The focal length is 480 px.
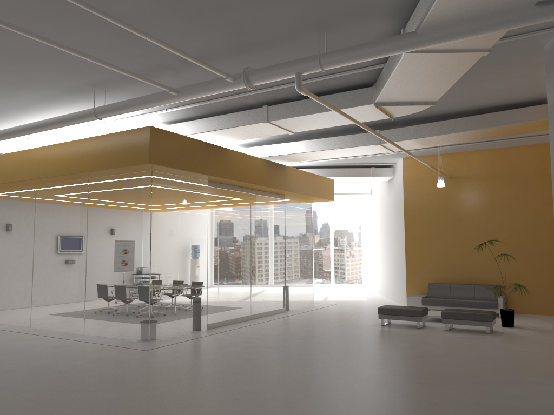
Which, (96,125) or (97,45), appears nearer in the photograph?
(97,45)

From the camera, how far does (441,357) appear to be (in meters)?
7.66

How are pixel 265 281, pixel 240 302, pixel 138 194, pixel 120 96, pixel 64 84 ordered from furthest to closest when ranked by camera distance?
pixel 265 281, pixel 240 302, pixel 138 194, pixel 120 96, pixel 64 84

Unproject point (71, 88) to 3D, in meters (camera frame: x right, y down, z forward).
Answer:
(-3.51, -2.03, 8.18)

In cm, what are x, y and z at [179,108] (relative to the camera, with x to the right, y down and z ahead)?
(-188, -192, 926)

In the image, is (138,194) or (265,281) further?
(265,281)

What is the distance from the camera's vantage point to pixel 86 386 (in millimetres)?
6136

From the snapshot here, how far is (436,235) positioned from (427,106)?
6.75 m

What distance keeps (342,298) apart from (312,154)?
7.36 meters

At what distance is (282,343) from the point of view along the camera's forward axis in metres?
8.90

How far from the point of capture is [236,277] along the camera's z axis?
37.8 ft

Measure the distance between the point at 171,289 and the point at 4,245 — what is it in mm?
5067

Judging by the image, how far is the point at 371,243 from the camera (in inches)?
791

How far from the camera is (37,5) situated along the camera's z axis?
5.42 meters

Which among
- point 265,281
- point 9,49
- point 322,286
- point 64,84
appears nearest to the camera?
point 9,49

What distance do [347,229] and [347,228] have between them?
57 mm

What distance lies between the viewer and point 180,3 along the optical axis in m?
5.40

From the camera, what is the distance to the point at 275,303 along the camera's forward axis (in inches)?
511

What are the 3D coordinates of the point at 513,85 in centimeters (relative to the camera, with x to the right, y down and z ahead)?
(404, -208, 819)

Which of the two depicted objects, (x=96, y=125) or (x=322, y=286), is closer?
(x=96, y=125)

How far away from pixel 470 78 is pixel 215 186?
5804 millimetres

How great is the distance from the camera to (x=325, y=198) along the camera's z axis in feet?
48.7

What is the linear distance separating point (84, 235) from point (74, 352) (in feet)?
9.14
